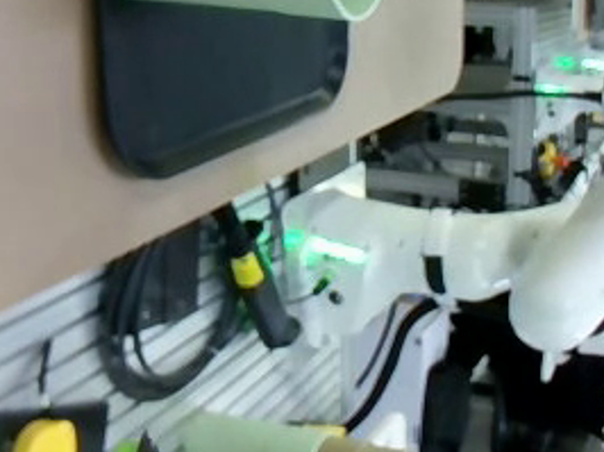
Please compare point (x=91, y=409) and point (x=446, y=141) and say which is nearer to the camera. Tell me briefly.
Point (x=91, y=409).

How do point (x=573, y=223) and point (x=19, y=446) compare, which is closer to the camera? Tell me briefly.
Point (x=19, y=446), it seems.

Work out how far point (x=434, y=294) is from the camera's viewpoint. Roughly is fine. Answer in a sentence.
The depth is 1.05m.

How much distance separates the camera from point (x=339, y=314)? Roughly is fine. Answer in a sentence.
The depth is 1.09m.

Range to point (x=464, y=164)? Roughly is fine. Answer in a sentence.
That's 2.72m.

